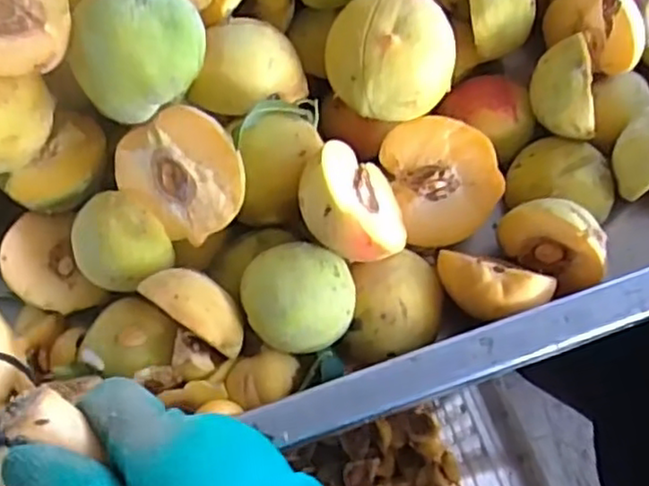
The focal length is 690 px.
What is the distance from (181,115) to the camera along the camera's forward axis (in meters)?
0.325

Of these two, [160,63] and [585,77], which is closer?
[160,63]

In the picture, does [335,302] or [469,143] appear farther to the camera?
[469,143]

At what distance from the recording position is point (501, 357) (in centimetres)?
32.0

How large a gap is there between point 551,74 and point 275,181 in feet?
0.526

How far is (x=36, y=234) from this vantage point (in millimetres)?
360

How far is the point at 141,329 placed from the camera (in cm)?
34.3

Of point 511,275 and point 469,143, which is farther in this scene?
point 469,143

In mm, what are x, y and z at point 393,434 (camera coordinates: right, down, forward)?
(66, 182, 650)

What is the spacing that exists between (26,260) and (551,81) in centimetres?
29.5

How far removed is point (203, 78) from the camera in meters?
0.350

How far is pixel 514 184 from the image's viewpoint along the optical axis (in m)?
0.393

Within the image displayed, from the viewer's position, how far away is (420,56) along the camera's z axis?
34.5cm

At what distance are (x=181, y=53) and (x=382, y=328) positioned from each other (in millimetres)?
162

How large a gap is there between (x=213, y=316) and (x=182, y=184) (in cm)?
6.8

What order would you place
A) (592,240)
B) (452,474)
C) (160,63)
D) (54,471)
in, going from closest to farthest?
1. (54,471)
2. (160,63)
3. (592,240)
4. (452,474)

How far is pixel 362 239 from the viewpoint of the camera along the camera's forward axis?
32.8 centimetres

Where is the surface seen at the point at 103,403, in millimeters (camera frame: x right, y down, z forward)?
(-79, 58, 244)

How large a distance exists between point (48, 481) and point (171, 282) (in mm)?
120

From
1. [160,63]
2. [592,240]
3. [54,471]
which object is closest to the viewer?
[54,471]

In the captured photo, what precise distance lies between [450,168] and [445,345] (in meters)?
0.102

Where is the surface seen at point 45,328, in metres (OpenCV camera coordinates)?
(-0.148, 0.045, 0.361)

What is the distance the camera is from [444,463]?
627 mm
